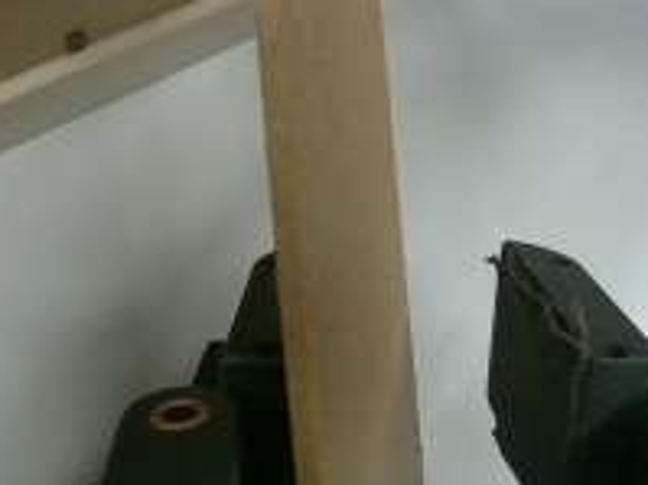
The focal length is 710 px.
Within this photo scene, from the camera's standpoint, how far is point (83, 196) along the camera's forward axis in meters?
0.17

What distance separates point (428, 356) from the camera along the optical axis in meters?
0.16

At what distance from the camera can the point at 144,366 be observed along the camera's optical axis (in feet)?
0.50

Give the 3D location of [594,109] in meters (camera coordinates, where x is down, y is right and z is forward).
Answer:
(-0.038, 0.078, 0.203)

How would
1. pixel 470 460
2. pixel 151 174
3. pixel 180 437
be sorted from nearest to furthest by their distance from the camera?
pixel 180 437 < pixel 470 460 < pixel 151 174

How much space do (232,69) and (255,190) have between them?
1.64 inches

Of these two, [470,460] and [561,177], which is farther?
[561,177]

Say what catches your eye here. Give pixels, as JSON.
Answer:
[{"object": "leg", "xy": [340, 294]}]

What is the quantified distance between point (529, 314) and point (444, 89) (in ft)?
0.41

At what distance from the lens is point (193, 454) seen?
6.6 centimetres

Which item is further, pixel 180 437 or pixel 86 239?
pixel 86 239

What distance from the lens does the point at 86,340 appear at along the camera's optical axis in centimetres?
15.6

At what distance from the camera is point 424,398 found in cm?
15.3

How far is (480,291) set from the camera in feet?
0.55

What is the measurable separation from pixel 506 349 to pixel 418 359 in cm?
6.4

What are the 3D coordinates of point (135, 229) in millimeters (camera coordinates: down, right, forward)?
(-3, -45, 171)

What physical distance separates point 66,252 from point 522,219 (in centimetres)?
11.2

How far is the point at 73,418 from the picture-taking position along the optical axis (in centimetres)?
14.6
